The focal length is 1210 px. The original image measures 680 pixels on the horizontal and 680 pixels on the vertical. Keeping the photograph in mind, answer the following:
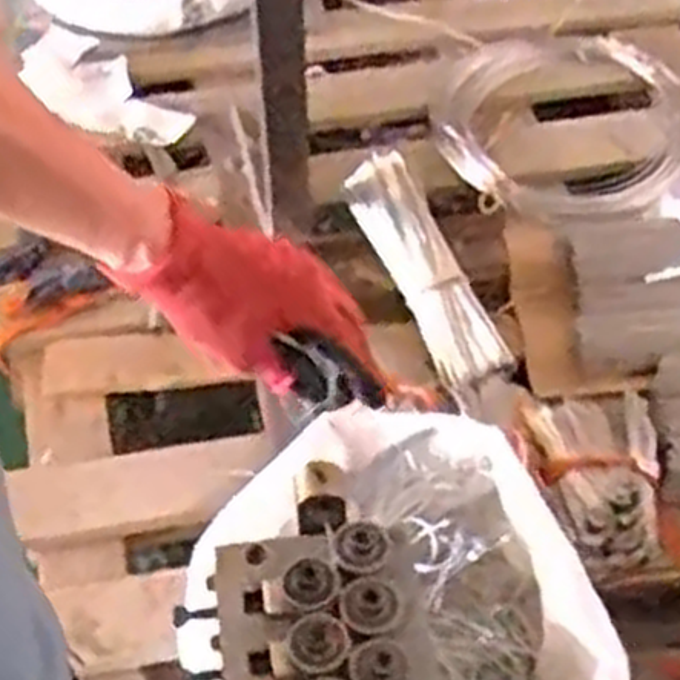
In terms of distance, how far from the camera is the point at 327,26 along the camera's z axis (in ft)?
6.107

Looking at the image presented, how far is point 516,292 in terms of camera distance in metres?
1.521

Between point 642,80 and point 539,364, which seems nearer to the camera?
point 539,364

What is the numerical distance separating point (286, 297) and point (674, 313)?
2.952ft

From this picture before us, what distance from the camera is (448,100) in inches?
68.78

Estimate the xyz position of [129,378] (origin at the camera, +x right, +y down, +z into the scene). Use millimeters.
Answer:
(-251, 47, 1452)

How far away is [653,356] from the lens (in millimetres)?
1403

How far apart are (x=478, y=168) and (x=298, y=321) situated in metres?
0.982

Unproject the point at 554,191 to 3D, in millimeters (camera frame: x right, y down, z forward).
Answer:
(286, -196, 1632)

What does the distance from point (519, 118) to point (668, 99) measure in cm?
21.0

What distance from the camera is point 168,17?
1.765 metres

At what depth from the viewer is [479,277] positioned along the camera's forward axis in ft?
5.133

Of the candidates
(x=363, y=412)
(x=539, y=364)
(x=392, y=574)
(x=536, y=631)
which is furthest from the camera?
(x=539, y=364)

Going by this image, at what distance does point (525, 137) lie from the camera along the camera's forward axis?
1.716 metres

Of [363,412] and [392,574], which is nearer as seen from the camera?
[392,574]

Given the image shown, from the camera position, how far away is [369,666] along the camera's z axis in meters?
0.626

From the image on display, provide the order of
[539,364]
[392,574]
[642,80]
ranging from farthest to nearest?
[642,80]
[539,364]
[392,574]

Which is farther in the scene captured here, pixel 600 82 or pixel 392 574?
pixel 600 82

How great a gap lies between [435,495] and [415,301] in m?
0.428

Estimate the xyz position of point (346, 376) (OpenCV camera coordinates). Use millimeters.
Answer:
(4, 22, 694)

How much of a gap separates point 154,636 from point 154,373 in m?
0.333

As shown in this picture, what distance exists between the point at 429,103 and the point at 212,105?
0.299 m

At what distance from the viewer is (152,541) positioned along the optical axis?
1.308 metres
